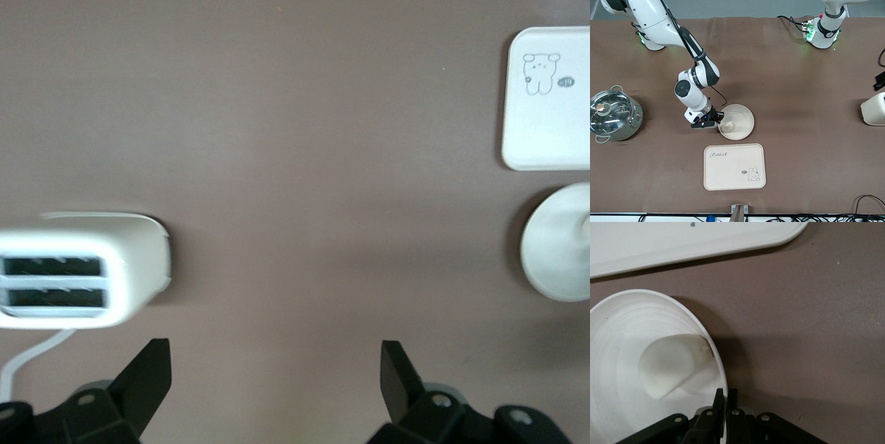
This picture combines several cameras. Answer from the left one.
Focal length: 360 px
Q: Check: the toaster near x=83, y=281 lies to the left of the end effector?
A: yes
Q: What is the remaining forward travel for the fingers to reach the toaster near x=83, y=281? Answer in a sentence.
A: The forward offset of the toaster near x=83, y=281 from the gripper's fingertips along the tool axis is 12.7 inches.
